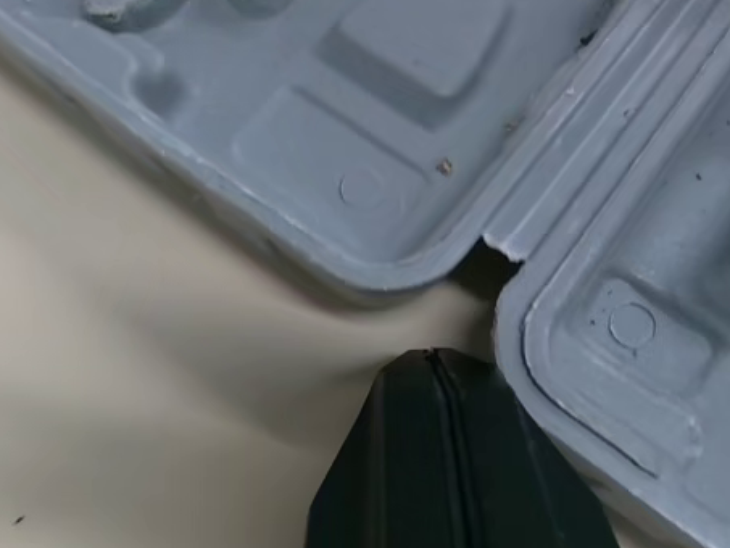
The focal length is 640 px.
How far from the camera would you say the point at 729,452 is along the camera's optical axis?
9.0cm

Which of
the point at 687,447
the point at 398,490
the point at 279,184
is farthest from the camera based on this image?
the point at 279,184

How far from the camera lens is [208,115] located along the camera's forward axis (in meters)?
0.115

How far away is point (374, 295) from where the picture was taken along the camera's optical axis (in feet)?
0.306

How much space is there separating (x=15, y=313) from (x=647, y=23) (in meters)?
0.113

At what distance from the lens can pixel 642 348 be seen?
0.321ft

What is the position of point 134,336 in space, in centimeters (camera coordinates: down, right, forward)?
(1.0, -3.7, 10.3)

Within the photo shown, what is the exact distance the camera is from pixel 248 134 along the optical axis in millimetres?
113

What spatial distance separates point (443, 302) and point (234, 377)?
0.116ft

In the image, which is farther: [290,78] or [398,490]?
[290,78]

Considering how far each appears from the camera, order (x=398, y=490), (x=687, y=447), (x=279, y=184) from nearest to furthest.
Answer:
(x=398, y=490) → (x=687, y=447) → (x=279, y=184)

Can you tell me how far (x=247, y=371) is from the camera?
0.328 ft

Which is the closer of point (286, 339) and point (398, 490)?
point (398, 490)

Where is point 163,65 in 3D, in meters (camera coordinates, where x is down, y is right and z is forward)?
(-0.038, -0.036, 0.118)

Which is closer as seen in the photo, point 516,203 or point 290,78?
point 516,203

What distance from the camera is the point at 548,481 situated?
64 millimetres

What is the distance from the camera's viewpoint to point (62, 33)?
0.115 m

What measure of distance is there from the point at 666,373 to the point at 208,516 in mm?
73

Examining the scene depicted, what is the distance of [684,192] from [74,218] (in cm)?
10.3

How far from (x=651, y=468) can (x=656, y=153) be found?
4.6 centimetres

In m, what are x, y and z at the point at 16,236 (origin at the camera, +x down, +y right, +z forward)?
(-0.006, -0.060, 0.110)

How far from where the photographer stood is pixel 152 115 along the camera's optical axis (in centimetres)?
10.9

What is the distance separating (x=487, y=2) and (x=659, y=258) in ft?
0.189
